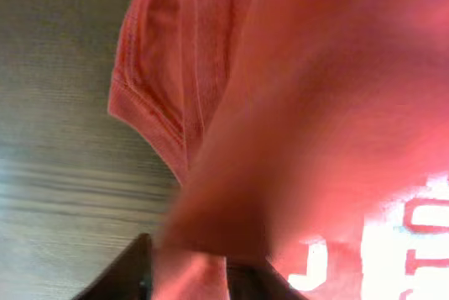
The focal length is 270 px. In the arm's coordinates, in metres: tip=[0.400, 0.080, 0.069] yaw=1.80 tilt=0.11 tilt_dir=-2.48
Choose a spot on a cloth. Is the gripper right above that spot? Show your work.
Cloth: pixel (285, 94)
Spot straight below the gripper: (194, 178)
Gap right in the image ≈ 0.045 m
Gap up in the image ≈ 0.045 m
Image right, in the arm's axes = (cos(yaw), sin(yaw)) = (cos(1.80), sin(1.80)) = (-0.227, 0.974)
Image up, in the arm's axes = (-sin(yaw), cos(yaw)) = (-0.974, -0.227)
Move = gap right × image right + gap up × image up = 0.045 × (-0.227, 0.974) + 0.045 × (-0.974, -0.227) = (-0.054, 0.034) m
New position = tip + move = (0.400, 0.080) + (-0.054, 0.034) = (0.346, 0.114) m
Distance to move = √((-0.054)² + 0.034²) = 0.064 m
Lined up (within 0.02 m)? 0.064 ≥ 0.02, so no
